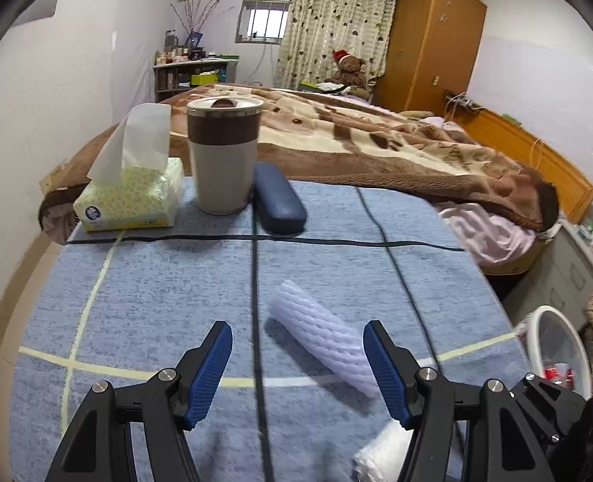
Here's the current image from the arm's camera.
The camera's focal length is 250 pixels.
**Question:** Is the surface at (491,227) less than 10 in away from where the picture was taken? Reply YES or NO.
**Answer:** NO

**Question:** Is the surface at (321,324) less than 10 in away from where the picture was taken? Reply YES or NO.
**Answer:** YES

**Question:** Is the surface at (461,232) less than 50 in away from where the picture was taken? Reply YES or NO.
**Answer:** YES

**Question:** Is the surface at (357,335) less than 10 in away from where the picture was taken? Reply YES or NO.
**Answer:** YES

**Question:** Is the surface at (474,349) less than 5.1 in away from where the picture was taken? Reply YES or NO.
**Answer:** NO

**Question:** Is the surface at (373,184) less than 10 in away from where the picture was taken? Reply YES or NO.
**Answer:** NO

